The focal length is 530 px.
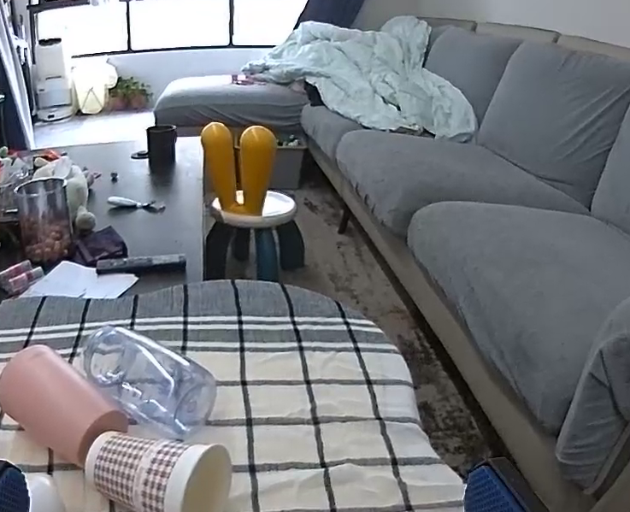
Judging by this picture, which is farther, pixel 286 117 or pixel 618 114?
pixel 286 117

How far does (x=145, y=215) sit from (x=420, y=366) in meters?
0.784

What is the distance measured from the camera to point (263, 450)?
1.391 feet

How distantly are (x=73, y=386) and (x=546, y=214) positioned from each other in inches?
48.02

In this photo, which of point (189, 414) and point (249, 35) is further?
point (249, 35)

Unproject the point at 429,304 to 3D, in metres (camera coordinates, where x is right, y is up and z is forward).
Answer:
(0.279, -0.114, 1.255)

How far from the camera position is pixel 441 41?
8.234 ft

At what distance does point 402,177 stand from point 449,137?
0.692 meters

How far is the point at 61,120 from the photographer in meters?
4.072

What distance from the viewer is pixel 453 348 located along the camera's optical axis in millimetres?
1124

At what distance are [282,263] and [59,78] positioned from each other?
3.637 metres

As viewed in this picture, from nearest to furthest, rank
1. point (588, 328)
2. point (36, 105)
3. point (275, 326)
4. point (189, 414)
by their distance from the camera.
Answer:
point (189, 414)
point (275, 326)
point (588, 328)
point (36, 105)

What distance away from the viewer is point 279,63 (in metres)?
2.827

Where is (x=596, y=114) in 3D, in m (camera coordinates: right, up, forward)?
(0.886, 0.456, 1.444)

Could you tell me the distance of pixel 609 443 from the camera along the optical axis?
600 mm

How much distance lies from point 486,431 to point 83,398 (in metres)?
0.995

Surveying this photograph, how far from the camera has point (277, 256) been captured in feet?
5.306

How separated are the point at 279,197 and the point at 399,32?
1581mm

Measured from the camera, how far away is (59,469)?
0.376m

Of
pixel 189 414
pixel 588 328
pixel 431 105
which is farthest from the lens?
pixel 431 105

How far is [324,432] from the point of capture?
44.9 centimetres

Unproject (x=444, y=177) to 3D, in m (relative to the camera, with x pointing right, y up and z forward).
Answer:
(0.369, 0.225, 1.453)

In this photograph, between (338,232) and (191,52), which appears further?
(191,52)
